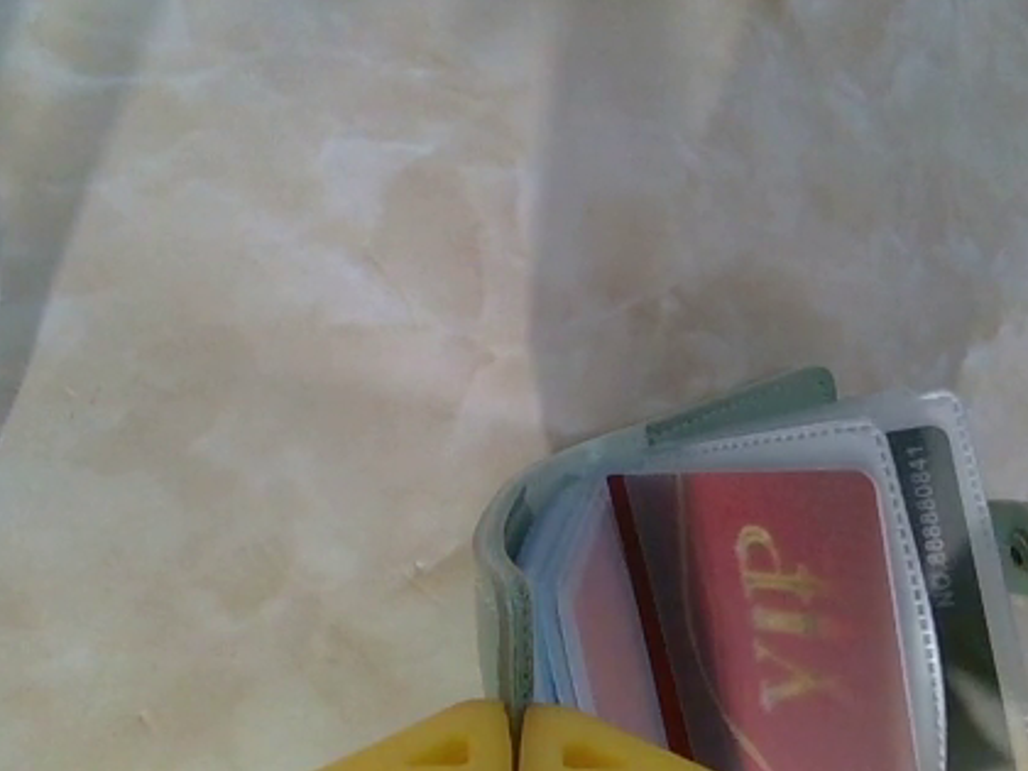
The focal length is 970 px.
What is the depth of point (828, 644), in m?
0.142
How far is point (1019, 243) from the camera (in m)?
0.292
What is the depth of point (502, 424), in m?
0.160
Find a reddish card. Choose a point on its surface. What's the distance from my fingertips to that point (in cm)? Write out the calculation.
Where the fingertips would meet: at (515, 758), depth ≈ 9.4 cm
Reddish card: at (764, 564), depth ≈ 14.4 cm
Forward = object depth − fingertip depth = 14.4 − 9.4 = 5.0 cm
Right of the fingertips ≈ 3.8 cm
Down from the fingertips ≈ -1.1 cm
Total distance = √(forward² + right² + down²) = √(5.0² + 3.8² + (-1.1)²) = 6.4 cm
